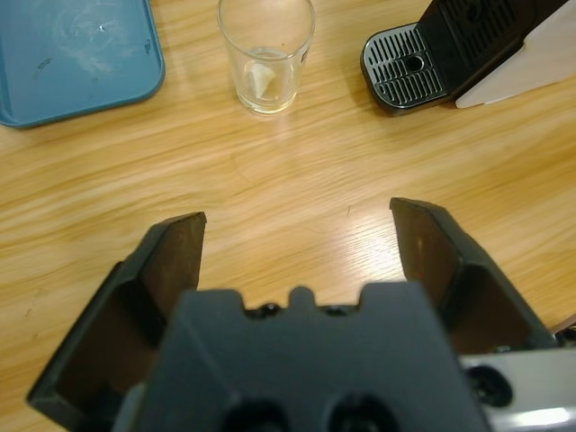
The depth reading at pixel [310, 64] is 11 inches.
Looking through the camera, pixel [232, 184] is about 11 inches away.
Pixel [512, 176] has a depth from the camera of 12 inches.
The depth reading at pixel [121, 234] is 10 inches.
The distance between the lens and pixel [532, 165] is 12 inches.
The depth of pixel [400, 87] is 11 inches.
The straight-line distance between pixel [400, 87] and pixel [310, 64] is 4 inches.
